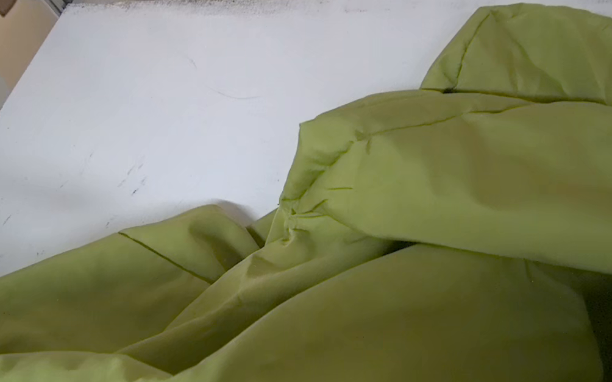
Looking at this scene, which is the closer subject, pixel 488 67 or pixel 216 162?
pixel 488 67

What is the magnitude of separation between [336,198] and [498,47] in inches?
7.19

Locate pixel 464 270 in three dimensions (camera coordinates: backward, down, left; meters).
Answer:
(-0.212, 0.039, -0.080)

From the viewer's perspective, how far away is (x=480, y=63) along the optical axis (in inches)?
12.46

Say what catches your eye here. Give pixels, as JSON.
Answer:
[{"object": "jacket", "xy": [441, 325]}]

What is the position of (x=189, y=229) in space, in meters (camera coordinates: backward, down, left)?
(-0.341, 0.032, 0.099)

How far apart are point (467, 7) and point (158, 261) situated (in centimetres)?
37.0

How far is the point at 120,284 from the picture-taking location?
12.46 inches

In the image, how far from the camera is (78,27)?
62.9 cm

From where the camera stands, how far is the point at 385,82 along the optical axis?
0.411m

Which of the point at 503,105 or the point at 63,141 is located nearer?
the point at 503,105

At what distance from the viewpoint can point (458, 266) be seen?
213mm

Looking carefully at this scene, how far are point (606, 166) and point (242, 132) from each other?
0.305 m

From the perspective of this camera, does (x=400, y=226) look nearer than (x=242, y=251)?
Yes

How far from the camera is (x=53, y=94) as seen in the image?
564 mm

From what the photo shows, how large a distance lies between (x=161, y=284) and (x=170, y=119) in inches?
8.33

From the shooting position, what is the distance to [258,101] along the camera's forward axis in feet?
1.459

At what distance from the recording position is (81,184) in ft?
1.516
